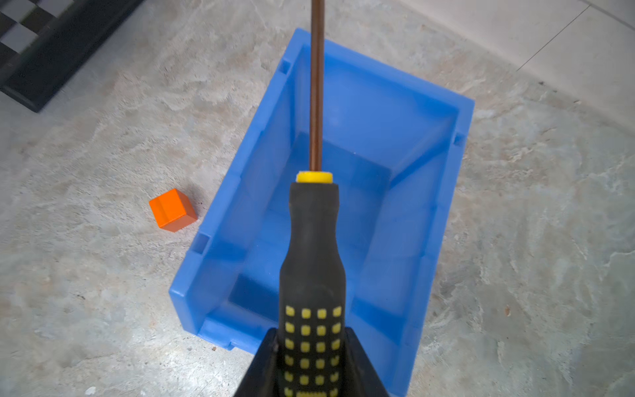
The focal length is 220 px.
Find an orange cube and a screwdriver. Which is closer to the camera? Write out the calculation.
Orange cube: pixel (172, 209), depth ≈ 22.5 cm
Screwdriver: pixel (313, 240), depth ≈ 7.6 cm
Comparison: 7.6 < 22.5
Closer: screwdriver
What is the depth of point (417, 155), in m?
0.219
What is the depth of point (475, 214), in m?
0.275
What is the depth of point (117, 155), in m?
0.261
